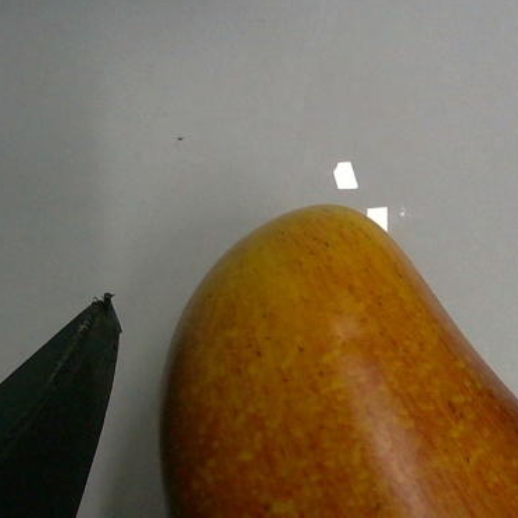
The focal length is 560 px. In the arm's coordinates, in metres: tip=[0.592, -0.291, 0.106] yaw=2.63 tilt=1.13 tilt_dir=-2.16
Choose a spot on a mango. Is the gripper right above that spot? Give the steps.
Mango: pixel (329, 393)
Spot straight below the gripper: (345, 322)
Error right in the image ≈ -0.006 m
Error up in the image ≈ -0.016 m
Image right, in the arm's axes = (cos(yaw), sin(yaw)) = (cos(2.63), sin(2.63)) = (-0.872, 0.490)
Image up, in the arm's axes = (-sin(yaw), cos(yaw)) = (-0.490, -0.872)
Move = error right × image right + error up × image up = -0.006 × (-0.872, 0.490) + (-0.016) × (-0.490, -0.872) = (0.013, 0.011) m
Target = tip + move = (0.592, -0.291) + (0.013, 0.011) = (0.605, -0.280) m
Length of the move = √(0.013² + 0.011²) = 0.017 m
Lined up (within 0.02 m)? 0.017 < 0.02, so yes
